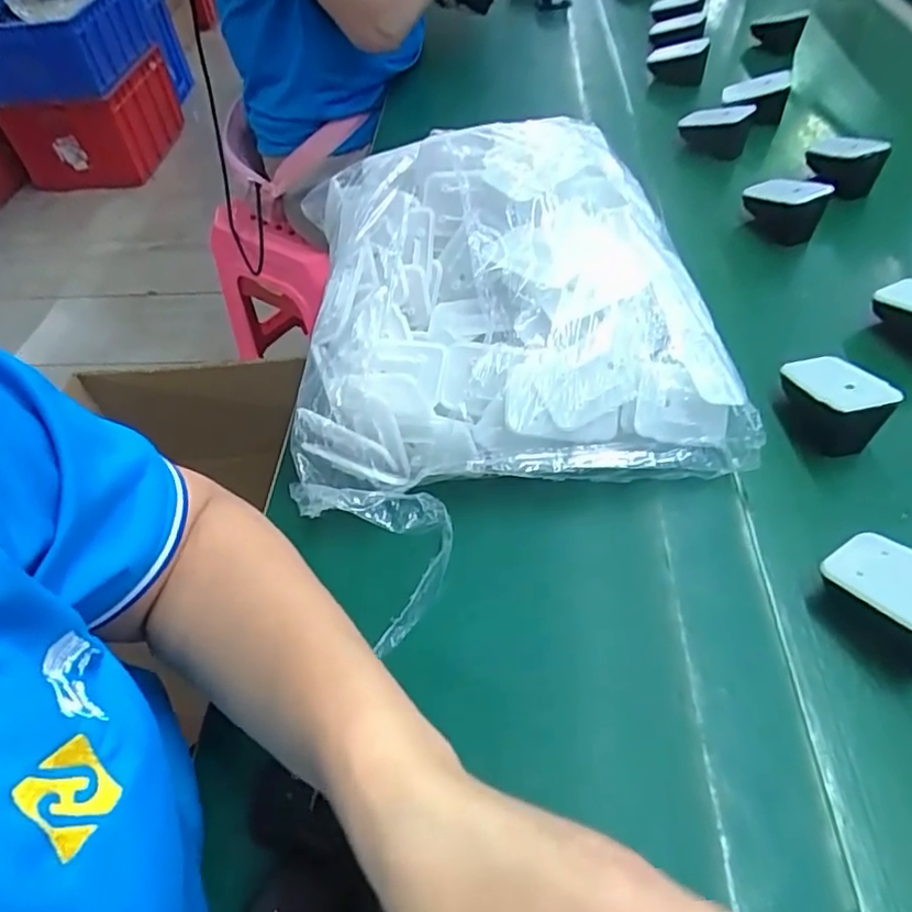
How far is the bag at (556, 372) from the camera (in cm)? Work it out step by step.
Edges: (291, 491), (696, 286)
Real span ≈ 30.9 cm
Apparent span = √((696 − 291)² + (491 − 286)²) = 454 px
Focal length ≈ 650 px
Distance from the camera = focal length × real span ÷ apparent span = 650 × 30.9 ÷ 454 = 44.2 cm
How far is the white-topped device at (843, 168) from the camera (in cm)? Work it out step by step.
Edges: (805, 154), (890, 154)
Real span ≈ 8.2 cm
Apparent span = 890 − 805 = 85 px
Distance from the camera = focal length × real span ÷ apparent span = 650 × 8.2 ÷ 85 = 62.7 cm
